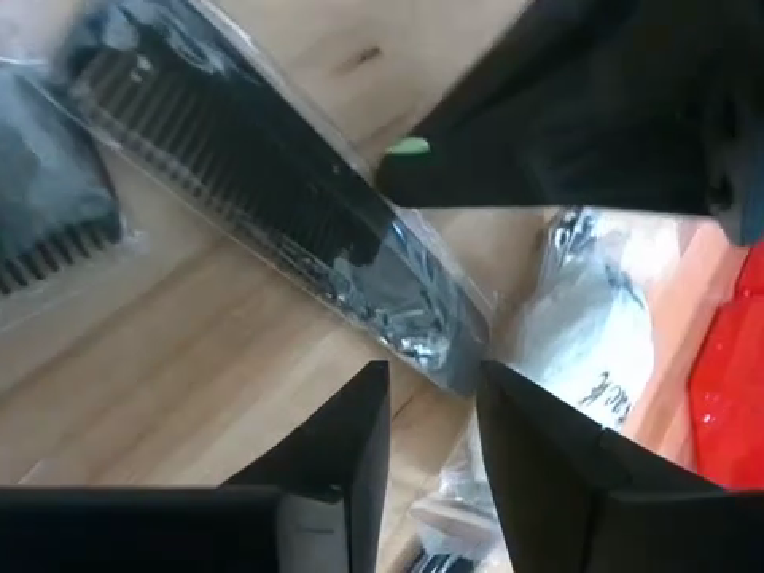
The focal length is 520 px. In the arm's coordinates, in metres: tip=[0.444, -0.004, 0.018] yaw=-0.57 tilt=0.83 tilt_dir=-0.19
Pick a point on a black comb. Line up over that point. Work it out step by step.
Black comb: pixel (0, 209)
Going straight down, the gripper lands at: (357, 362)
Gap right in the picture ≈ -0.071 m
Gap up in the picture ≈ 0.034 m
Picture right, in the arm's axes = (cos(yaw), sin(yaw)) = (cos(-0.57), sin(-0.57)) = (0.842, -0.540)
Picture up, in the arm's axes = (-sin(yaw), cos(yaw)) = (0.540, 0.842)
Move = gap right × picture right + gap up × picture up = -0.071 × (0.842, -0.540) + 0.034 × (0.540, 0.842) = (-0.041, 0.067) m
Target = tip + move = (0.444, -0.004) + (-0.041, 0.067) = (0.403, 0.063) m
Length of the move = √((-0.041)² + 0.067²) = 0.079 m
Lined up already (within 0.02 m)? 0.079 ≥ 0.02, so no
